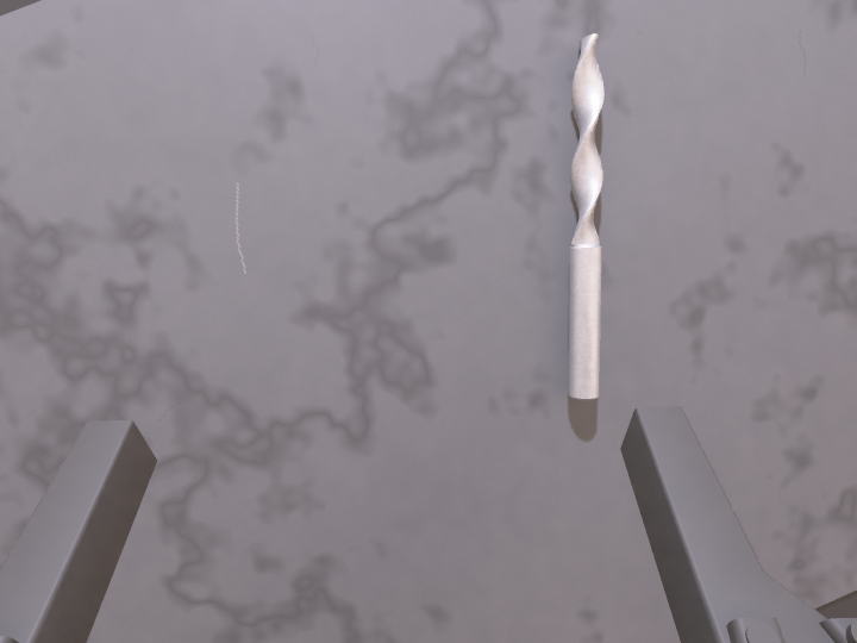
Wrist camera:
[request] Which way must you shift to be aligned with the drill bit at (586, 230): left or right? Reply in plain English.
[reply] That's right.
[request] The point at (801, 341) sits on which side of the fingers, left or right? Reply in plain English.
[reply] Right, as far as I can tell.
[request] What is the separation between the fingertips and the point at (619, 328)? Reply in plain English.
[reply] 0.094 m, roughly.
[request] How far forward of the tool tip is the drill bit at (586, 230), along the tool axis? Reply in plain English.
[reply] Still 0.067 m.
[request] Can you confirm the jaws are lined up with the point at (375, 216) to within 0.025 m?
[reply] Yes.
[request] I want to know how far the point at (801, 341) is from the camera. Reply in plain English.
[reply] I'd estimate 0.188 m.
